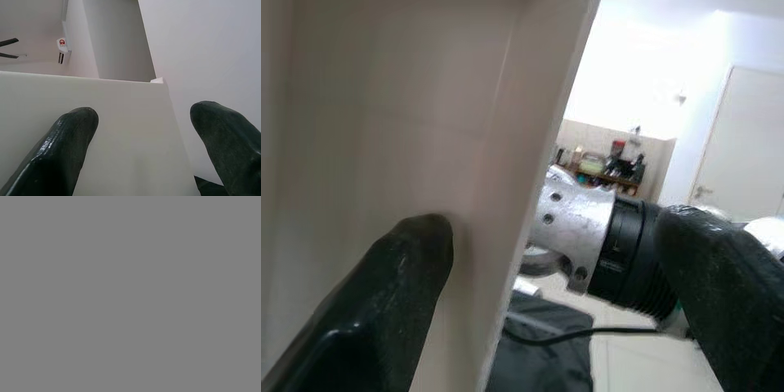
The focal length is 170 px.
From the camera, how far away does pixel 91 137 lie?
0.092m

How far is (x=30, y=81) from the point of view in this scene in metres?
0.094

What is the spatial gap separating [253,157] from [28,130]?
0.095 meters

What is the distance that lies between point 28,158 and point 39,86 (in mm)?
51

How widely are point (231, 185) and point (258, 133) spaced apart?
2.4cm

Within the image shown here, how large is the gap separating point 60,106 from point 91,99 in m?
0.026

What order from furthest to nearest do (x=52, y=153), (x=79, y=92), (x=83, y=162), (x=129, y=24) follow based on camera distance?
(x=129, y=24), (x=79, y=92), (x=83, y=162), (x=52, y=153)

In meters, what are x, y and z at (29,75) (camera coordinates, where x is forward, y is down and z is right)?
(0.095, -0.012, -0.059)

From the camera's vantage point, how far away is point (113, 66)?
90.2cm

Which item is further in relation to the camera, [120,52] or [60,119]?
[120,52]

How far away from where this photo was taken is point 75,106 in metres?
0.107

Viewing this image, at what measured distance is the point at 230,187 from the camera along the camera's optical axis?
68 mm

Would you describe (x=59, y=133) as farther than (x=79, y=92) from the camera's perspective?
No

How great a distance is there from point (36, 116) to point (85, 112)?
2.5 centimetres

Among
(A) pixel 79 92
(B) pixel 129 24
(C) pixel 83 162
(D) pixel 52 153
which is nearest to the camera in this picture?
(D) pixel 52 153

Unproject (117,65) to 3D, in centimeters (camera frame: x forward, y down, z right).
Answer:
(88.2, -16.2, -7.2)

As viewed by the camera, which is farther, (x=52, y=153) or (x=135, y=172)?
(x=135, y=172)

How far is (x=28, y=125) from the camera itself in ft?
0.268

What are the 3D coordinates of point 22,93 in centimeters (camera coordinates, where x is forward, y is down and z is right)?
(8.8, -0.1, -5.8)

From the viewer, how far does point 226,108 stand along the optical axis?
0.078 metres

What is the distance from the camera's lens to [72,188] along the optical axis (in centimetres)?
6.8

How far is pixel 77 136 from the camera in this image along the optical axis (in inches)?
2.91

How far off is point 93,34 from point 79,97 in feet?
3.211
